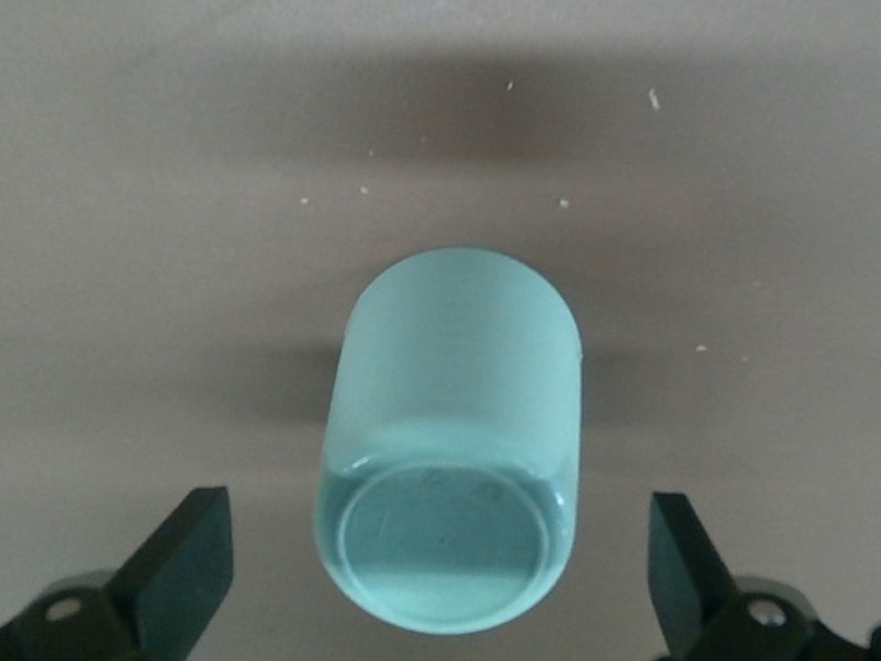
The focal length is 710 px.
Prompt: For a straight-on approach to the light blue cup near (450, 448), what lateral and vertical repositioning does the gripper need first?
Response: Right: 2 millimetres, up: 24 millimetres

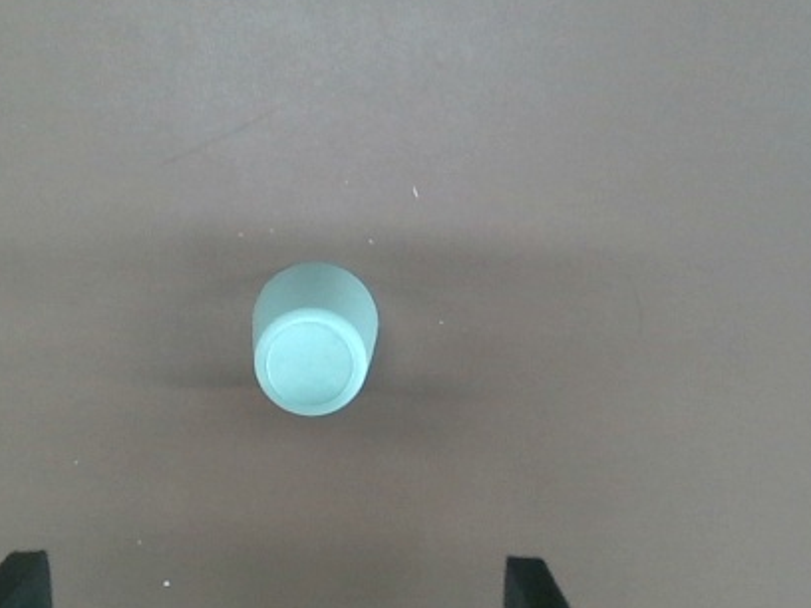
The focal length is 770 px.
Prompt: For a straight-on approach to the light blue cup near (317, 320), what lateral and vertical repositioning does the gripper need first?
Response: Right: 3 millimetres, up: 22 millimetres

